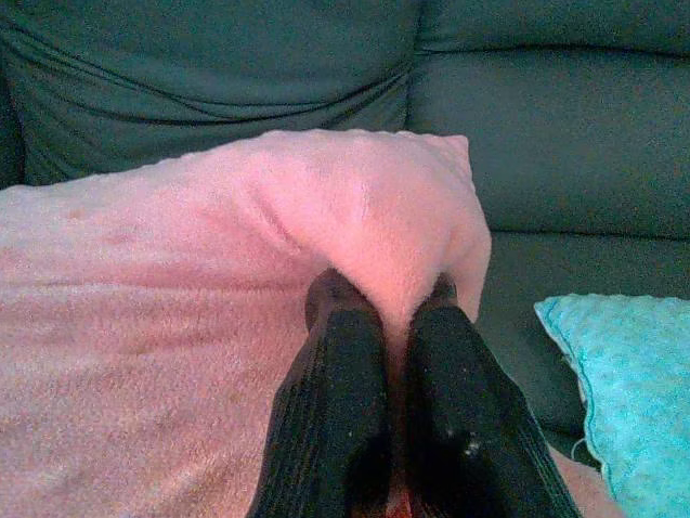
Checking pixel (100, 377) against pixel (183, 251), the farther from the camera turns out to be pixel (183, 251).
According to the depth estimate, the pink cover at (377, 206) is 9.0 centimeters from the camera.
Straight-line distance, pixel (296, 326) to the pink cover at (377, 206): 3.9 centimeters.
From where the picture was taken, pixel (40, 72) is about 47.5 centimeters away.
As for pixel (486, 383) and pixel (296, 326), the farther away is pixel (296, 326).
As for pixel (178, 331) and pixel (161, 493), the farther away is pixel (178, 331).
